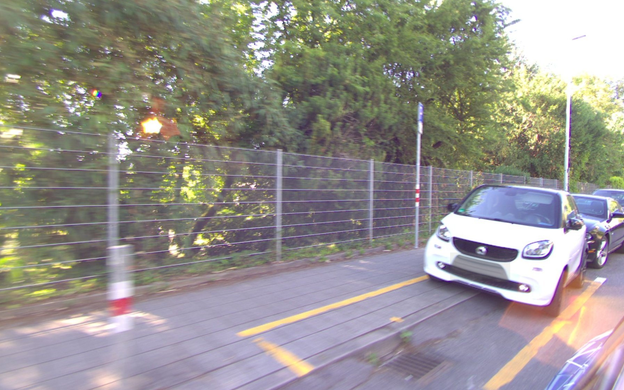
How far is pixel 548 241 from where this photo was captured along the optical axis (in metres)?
4.30

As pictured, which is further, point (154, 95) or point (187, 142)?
point (187, 142)

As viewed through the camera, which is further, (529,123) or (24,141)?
(529,123)

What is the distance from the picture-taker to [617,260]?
25.1 feet

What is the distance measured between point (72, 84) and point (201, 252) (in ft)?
27.1

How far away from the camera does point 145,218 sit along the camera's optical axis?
4693 millimetres

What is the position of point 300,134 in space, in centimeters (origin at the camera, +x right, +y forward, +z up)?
(-22, 664, 112)

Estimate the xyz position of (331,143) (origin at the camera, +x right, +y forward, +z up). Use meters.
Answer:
(0.40, 6.93, 1.01)

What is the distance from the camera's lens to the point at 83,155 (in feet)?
13.6

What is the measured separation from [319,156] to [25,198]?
4808mm

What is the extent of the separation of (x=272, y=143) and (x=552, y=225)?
4.53 meters

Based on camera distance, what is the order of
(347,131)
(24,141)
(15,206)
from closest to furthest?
(24,141)
(15,206)
(347,131)

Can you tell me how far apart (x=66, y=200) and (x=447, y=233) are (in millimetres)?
5070

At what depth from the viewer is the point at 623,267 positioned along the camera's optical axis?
22.9ft

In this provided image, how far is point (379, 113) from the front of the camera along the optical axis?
25.0ft

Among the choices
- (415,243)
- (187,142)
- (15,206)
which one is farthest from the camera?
(415,243)

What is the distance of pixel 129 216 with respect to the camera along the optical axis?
451 cm

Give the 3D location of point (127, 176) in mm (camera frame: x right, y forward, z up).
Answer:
(-2592, 4756, 244)

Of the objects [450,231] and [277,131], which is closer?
[450,231]

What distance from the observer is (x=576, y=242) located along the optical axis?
15.2 feet

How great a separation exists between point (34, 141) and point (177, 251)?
635 cm

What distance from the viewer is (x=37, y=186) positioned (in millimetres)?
4008

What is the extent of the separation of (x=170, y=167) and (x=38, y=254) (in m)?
1.81
